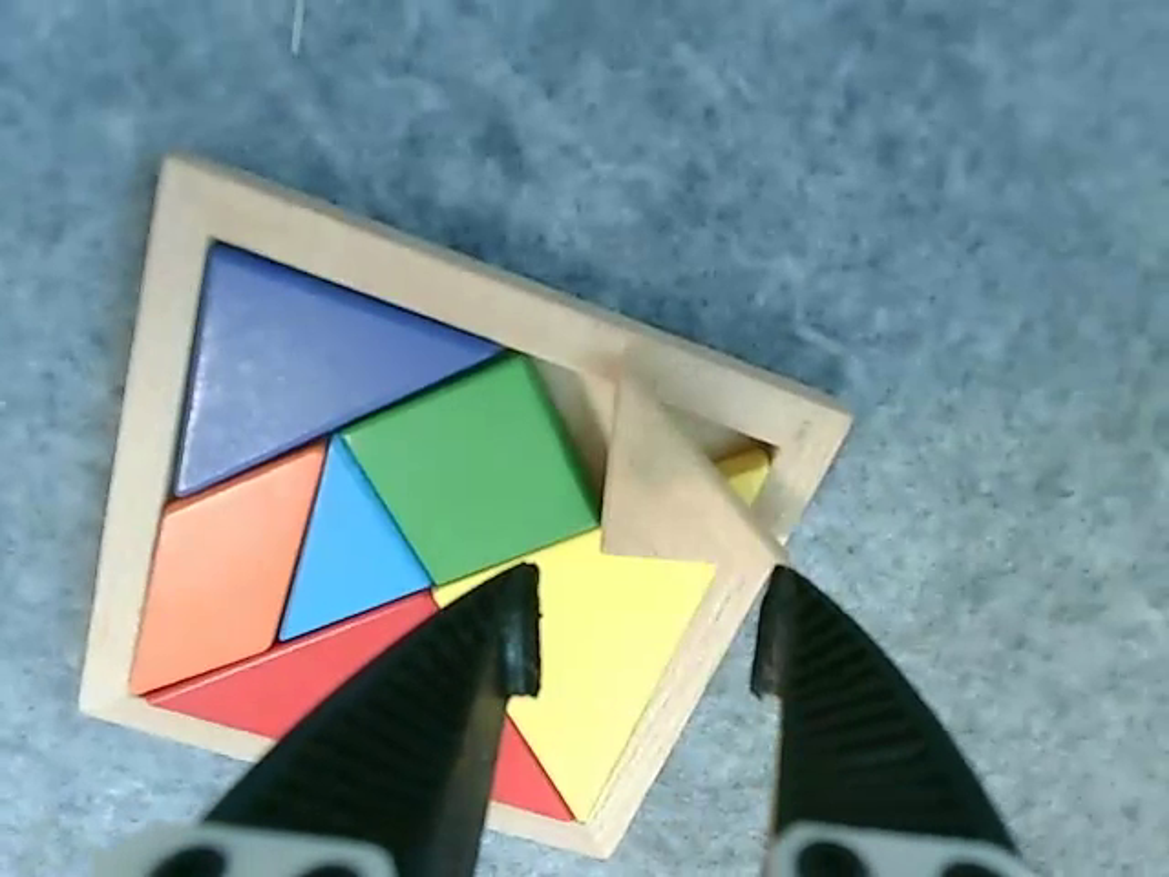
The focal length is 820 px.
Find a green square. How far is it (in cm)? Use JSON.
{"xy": [472, 464], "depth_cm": 14.6}
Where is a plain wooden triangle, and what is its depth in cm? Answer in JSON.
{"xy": [671, 510], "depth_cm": 14.6}
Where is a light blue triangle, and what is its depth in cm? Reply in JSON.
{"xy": [358, 565], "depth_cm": 15.5}
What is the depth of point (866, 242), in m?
0.139
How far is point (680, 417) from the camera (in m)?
0.146
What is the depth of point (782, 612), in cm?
11.7
